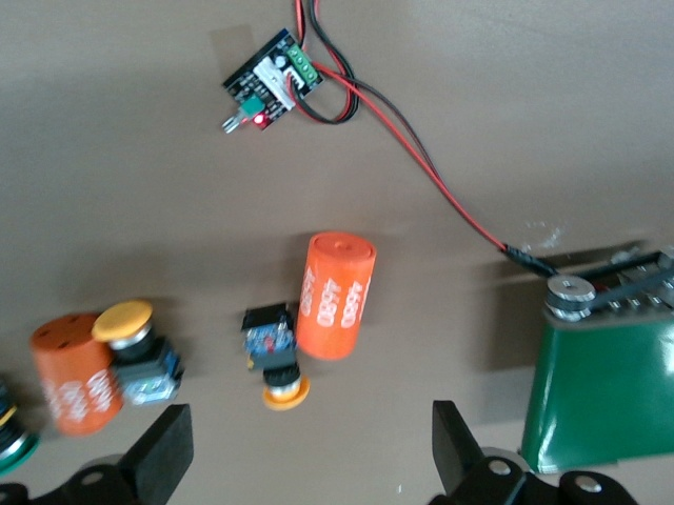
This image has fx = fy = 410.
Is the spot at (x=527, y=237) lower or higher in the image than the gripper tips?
higher
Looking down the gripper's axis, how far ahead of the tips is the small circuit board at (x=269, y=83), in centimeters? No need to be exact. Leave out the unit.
9
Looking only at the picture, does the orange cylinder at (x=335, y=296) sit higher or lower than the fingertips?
higher
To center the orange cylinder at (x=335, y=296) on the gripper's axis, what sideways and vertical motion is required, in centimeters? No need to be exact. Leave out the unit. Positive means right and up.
(1, 3)
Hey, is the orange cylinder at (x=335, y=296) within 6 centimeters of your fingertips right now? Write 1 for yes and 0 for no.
0
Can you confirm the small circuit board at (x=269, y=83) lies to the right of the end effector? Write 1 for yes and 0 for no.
0
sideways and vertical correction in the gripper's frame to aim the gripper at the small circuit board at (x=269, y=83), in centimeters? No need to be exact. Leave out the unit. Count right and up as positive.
(-3, 16)
